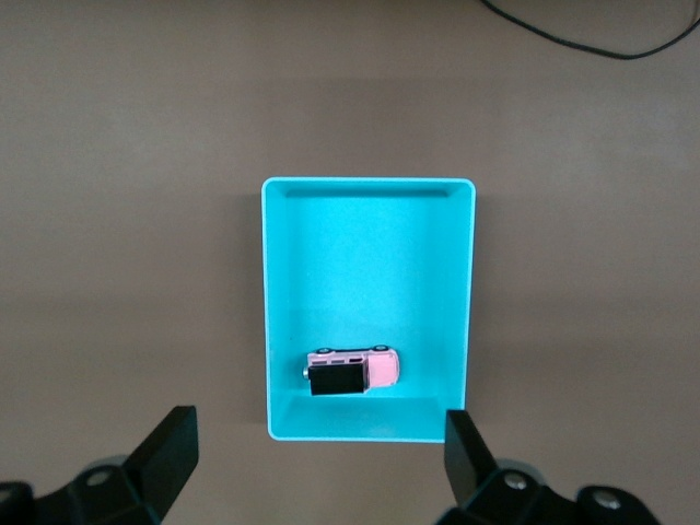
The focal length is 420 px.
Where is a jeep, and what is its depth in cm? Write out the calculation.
Location: (352, 371)
Opposite edges: (303, 372), (398, 367)
Size in the image = sqrt((398 - 303)**2 + (372 - 367)**2) = 95 px
True size ~ 13.0 cm
Depth = focal length * true size / size in the image = 420 * 13.0 / 95 = 57.5 cm
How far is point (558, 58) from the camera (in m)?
0.55
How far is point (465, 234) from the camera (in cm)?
50.0
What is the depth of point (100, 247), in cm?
59.4
